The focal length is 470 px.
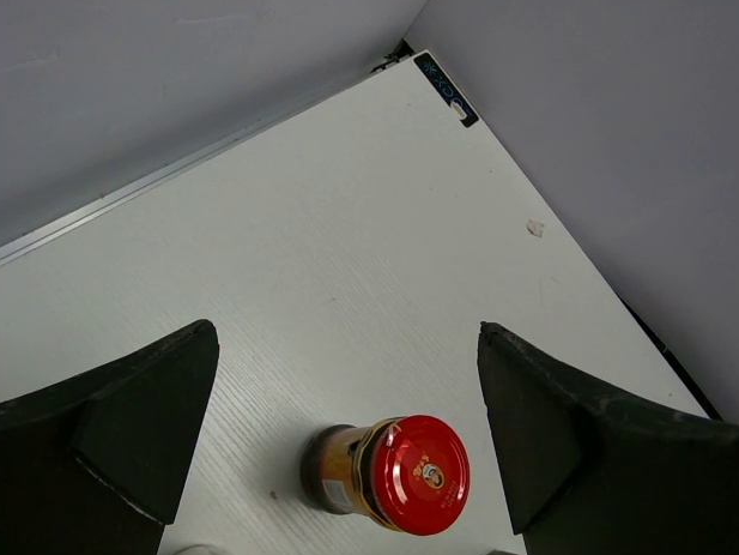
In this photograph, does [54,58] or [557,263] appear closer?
[54,58]

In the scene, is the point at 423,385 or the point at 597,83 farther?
the point at 597,83

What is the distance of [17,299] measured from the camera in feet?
1.04

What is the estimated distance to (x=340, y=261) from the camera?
448 mm

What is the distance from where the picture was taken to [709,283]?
1.913 feet

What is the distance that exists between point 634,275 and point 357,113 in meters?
0.43

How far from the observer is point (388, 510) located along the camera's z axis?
25.5 cm

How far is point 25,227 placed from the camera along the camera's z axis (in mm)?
347

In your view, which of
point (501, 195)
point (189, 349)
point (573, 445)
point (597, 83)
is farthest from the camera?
point (501, 195)

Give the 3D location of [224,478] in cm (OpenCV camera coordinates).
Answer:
(-10.7, 14.8, 34.2)

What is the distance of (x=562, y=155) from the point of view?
0.59 m

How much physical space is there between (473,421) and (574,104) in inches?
14.93

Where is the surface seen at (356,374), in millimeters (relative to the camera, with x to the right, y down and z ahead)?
(-12, 86, 418)

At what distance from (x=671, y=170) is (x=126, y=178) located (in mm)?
566

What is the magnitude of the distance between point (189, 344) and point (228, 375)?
0.26 metres

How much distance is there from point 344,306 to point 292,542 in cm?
19.6

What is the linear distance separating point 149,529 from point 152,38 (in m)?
0.29

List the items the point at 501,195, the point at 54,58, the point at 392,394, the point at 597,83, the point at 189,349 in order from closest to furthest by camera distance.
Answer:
the point at 189,349, the point at 54,58, the point at 392,394, the point at 597,83, the point at 501,195

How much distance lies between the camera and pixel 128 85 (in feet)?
1.03

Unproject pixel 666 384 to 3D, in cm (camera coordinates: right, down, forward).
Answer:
(39.6, 14.2, 62.7)

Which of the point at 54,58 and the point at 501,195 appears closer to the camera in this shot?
the point at 54,58

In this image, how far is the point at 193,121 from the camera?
41.6 cm

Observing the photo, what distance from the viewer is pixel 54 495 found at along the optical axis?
0.234 feet
